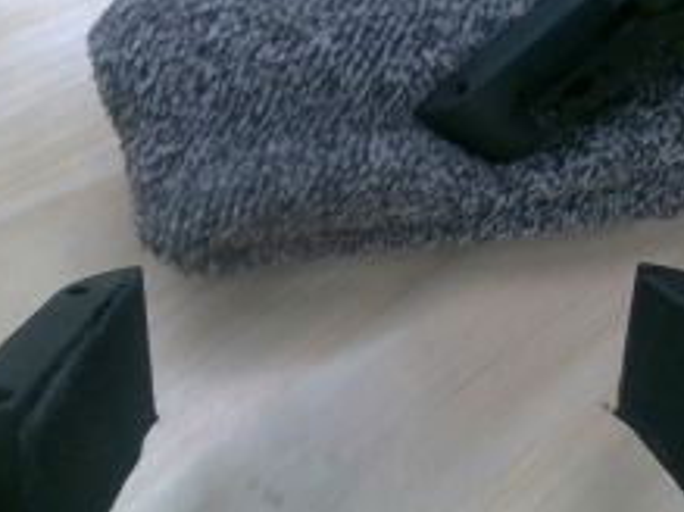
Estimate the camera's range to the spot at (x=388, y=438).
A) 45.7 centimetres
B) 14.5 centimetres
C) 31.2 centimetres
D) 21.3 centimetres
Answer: B) 14.5 centimetres
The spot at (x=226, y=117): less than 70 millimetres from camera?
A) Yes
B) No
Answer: B) No
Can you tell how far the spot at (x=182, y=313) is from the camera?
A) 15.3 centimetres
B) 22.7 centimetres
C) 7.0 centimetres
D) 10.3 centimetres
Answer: A) 15.3 centimetres
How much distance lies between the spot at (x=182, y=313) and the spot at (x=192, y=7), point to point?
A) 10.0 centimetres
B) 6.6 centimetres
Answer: B) 6.6 centimetres
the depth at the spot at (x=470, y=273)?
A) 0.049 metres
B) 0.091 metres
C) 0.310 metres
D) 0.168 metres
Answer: D) 0.168 metres
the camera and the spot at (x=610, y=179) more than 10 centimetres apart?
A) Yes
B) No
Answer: A) Yes
